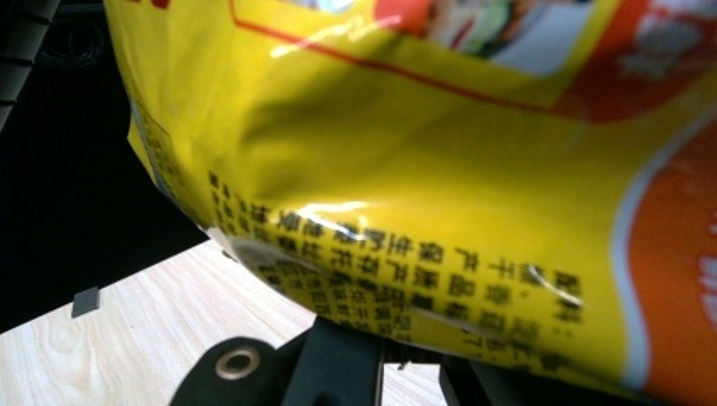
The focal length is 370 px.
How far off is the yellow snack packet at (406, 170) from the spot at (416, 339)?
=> ~0.029 m
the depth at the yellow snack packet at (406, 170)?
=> ~0.055 m
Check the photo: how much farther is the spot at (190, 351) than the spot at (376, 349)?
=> ~0.216 m
